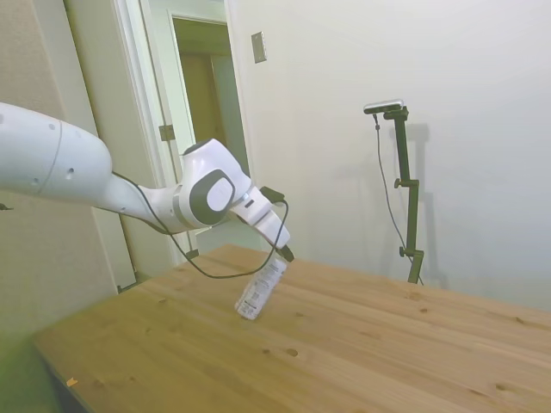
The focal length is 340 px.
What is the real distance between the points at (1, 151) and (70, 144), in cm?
7.1
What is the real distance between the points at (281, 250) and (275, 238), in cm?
11.0
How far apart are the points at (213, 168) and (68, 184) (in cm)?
25.4
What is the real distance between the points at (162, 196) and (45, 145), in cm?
25.3
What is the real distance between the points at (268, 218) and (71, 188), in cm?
34.6
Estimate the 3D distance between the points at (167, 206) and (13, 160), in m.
0.264
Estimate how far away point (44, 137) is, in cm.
41.5
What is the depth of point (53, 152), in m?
0.420
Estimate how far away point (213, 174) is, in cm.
62.3
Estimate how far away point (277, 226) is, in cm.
68.0
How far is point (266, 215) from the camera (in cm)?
67.8
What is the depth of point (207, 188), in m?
0.598
